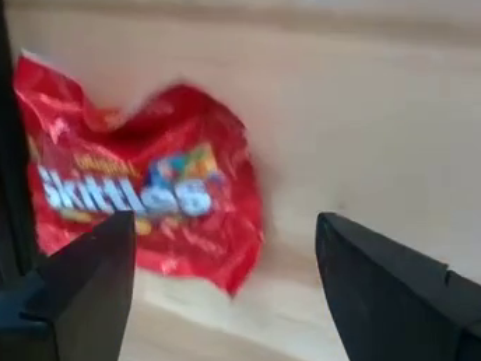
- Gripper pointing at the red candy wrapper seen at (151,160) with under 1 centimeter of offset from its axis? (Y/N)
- N.
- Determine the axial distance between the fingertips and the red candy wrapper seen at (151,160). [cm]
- 1.3 centimeters.
